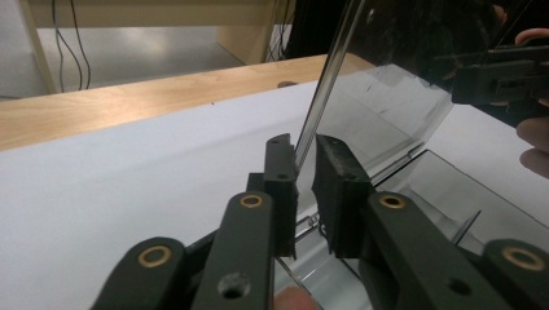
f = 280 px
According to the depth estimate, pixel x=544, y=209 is 289 mm from the camera.
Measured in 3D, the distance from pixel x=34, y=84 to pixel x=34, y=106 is 1456 mm.
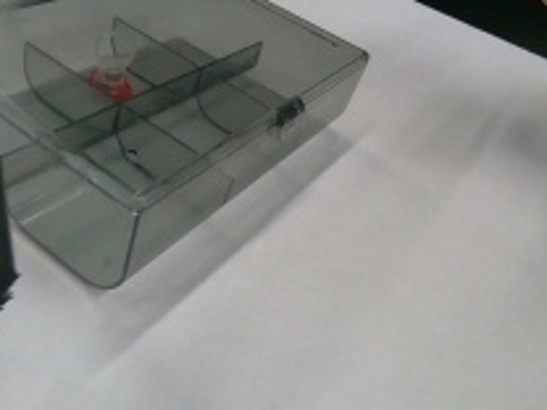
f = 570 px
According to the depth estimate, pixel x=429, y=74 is 429 mm from the camera.
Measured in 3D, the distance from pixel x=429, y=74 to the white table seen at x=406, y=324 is 252 mm.
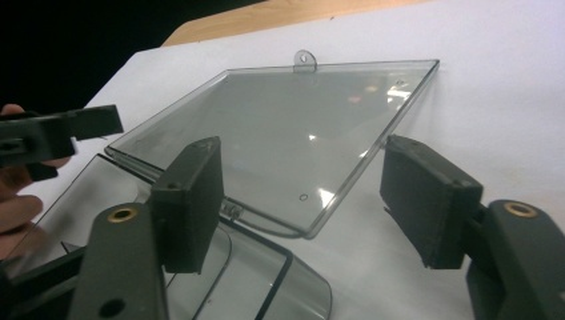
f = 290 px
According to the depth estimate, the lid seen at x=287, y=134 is 168 mm from the camera.
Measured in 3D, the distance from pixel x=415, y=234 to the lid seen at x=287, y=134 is 105 mm.
